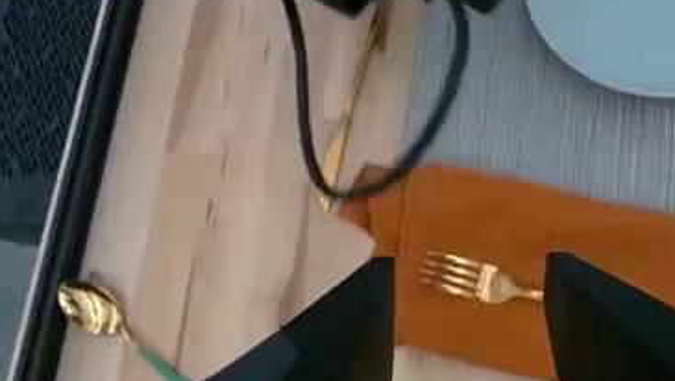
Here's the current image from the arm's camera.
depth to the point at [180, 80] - 0.527 m
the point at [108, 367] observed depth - 0.482 m
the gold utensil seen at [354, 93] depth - 0.473 m
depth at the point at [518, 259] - 0.397 m
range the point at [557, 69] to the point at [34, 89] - 0.693 m
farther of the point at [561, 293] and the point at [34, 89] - The point at [34, 89]
